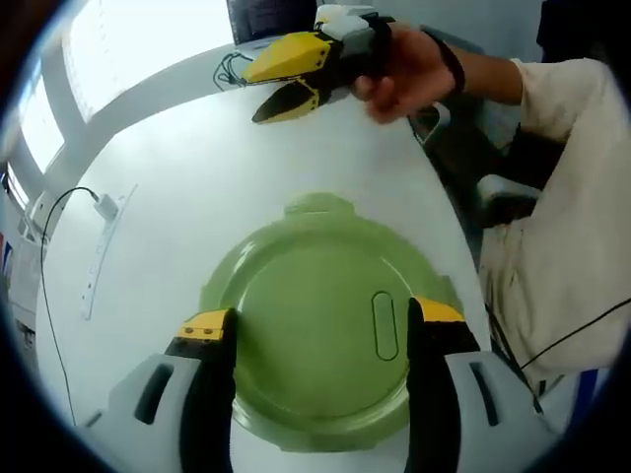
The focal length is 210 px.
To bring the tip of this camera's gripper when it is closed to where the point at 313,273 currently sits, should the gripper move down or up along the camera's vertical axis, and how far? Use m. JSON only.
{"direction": "up", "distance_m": 0.021}

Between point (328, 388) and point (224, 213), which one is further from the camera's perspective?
point (224, 213)

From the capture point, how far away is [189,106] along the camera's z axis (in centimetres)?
51.0

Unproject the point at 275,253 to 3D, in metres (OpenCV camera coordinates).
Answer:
(-0.030, 0.018, 0.128)

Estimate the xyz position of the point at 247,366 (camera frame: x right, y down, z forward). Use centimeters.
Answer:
(-4.5, 8.4, 9.8)

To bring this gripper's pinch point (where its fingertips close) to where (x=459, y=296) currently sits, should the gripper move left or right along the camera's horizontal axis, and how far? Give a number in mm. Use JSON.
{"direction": "right", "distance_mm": 149}

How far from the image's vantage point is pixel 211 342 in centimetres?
7.4

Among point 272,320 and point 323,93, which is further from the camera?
point 323,93

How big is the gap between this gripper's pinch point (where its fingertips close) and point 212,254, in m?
0.15

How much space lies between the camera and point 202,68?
73.6 centimetres

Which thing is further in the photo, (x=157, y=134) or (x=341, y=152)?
(x=157, y=134)

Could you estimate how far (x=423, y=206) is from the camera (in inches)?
9.69

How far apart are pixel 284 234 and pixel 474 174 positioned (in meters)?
0.80

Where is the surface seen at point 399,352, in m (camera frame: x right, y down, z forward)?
(0.047, 0.077, 0.104)

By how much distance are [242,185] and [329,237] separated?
0.20 meters

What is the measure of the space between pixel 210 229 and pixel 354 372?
22.4 cm

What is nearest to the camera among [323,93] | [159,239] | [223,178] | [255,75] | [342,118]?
[255,75]

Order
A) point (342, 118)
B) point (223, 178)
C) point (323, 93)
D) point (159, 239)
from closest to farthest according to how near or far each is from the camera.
1. point (323, 93)
2. point (159, 239)
3. point (223, 178)
4. point (342, 118)

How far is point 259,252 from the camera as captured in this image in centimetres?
12.5

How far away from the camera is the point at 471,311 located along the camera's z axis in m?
0.17

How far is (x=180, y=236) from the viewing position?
22.8 cm

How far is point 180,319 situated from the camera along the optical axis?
0.17 m

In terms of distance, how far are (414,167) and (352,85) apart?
17.8cm

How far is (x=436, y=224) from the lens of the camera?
0.758 feet

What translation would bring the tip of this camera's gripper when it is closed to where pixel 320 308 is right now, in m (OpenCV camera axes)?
(0.001, -0.001, -0.007)

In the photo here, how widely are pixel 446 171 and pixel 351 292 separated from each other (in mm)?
781

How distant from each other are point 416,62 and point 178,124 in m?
0.59
